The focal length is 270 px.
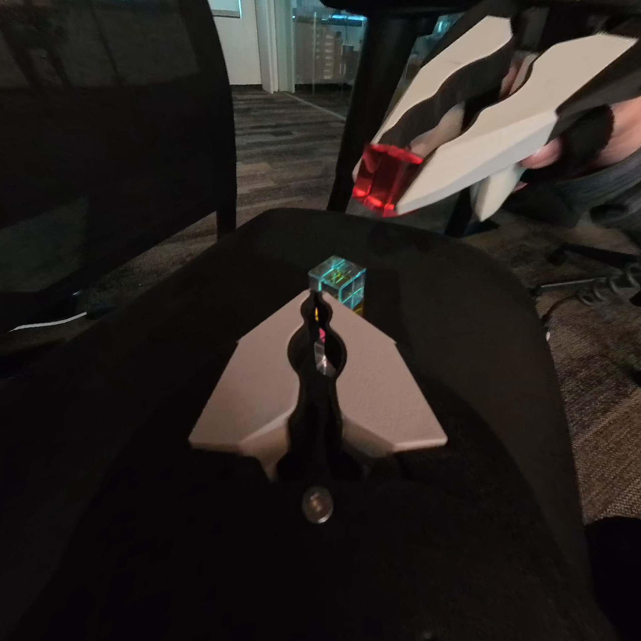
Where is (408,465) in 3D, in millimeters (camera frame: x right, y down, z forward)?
(20, 33, 60)

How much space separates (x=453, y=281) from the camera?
32.5cm

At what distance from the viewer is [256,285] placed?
0.320 m

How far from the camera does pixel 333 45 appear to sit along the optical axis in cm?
391.3

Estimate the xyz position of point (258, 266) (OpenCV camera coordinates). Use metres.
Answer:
(-0.079, -0.069, 0.347)

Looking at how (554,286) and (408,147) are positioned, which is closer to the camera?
(408,147)

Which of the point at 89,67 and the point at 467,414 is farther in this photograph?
the point at 89,67

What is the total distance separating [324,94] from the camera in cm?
408.2

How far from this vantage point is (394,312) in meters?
0.290

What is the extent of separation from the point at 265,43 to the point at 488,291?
17.414 feet

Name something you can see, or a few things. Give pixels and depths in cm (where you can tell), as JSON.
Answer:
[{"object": "yellow cube", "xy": [358, 306]}, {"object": "red cube", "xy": [381, 177], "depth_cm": 12.5}, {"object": "blue cube", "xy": [338, 279], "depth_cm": 14.9}]

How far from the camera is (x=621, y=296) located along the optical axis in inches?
41.26

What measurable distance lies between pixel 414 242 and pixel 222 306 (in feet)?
0.870

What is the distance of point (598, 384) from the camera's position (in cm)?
77.1

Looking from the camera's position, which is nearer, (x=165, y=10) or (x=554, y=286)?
(x=165, y=10)

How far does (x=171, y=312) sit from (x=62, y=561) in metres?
0.207

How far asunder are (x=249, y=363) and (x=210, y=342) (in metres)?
0.193

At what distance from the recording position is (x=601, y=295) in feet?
1.831
